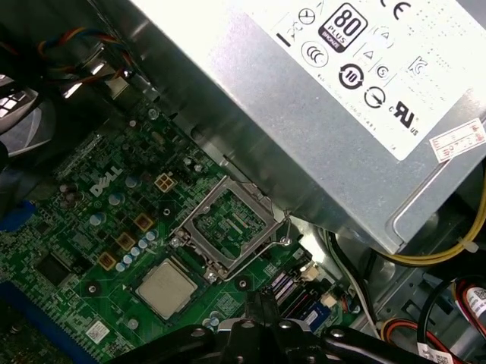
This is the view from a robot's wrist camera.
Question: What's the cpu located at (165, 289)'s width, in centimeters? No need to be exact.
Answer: Probably around 3 cm.

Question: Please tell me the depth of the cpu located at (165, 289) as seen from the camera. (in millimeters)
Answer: Approximately 208 mm.

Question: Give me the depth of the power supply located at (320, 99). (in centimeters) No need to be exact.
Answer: Its depth is about 8 cm.

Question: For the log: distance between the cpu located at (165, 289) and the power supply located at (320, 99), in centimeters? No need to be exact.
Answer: Looks like 18 cm.

